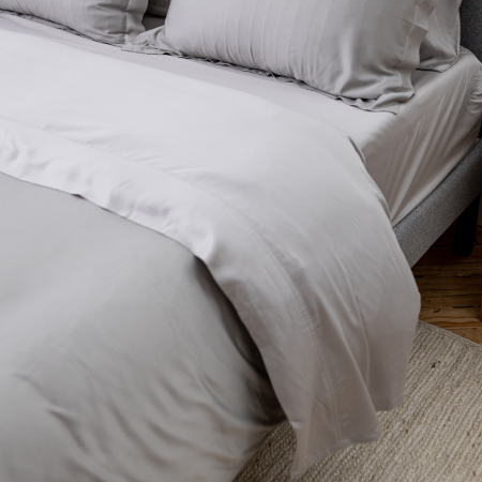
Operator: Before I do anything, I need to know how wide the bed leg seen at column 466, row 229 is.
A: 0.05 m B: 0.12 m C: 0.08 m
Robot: A
